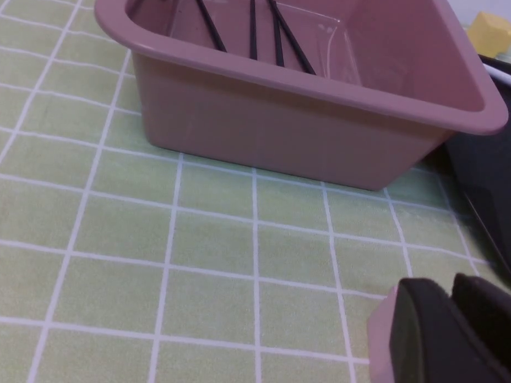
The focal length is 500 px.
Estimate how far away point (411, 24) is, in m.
0.387
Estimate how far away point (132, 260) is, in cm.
25.2
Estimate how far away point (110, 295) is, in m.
0.236
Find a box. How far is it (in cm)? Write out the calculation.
Position in the image: (308, 124)
Edge pixels: (137, 88), (495, 88)
Apparent span = 495 - 137 = 358 px
Real span ≈ 20.8 cm
Distance = focal length · real span / apparent span = 500 · 20.8 / 358 = 29.1 cm
